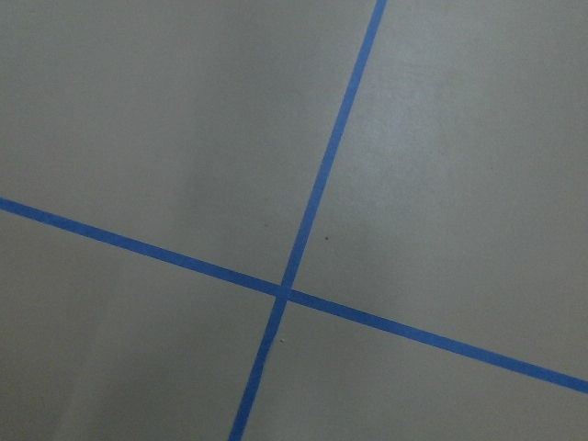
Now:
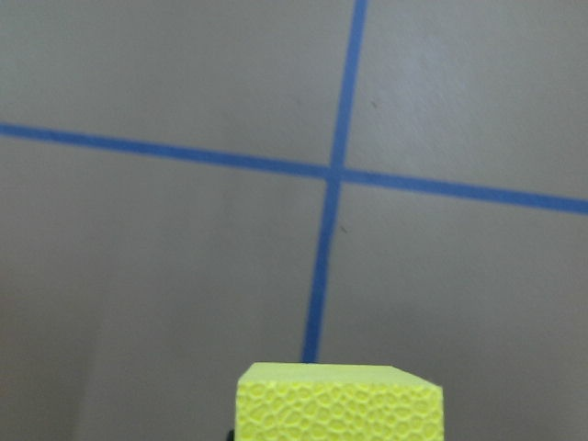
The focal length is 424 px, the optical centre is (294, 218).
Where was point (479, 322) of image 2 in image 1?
[361, 428]
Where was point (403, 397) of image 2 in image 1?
out of view
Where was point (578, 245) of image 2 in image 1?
[448, 376]
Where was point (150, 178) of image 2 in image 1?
[115, 264]
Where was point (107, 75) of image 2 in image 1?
[88, 158]
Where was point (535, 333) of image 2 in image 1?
out of view
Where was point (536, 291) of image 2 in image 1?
[409, 409]
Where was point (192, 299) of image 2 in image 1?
[138, 378]
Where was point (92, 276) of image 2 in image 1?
[55, 345]
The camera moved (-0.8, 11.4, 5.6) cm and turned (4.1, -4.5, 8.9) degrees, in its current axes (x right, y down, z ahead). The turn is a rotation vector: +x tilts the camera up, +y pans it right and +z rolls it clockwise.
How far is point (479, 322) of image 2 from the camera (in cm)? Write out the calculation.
In image 1: (361, 428)
Lens distortion: small
Without the rotation = (361, 428) rotated by (-4.1, 4.5, -8.9) degrees = (435, 455)
Disparity in y = 455 - 322 = 133 px
Pixels from centre = 455 - 218 = 237 px
Depth = (focal length * move down - pixels from centre * move ahead) / disparity = (424 * 11.4 - 237 * 5.6) / 133 = (4833.6 - 1327.2) / 133 = 3506.4 / 133 = 26.4 cm
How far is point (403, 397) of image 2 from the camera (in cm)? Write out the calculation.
In image 1: out of view, so can't triangulate
Estimated depth ≈ 13.2 cm
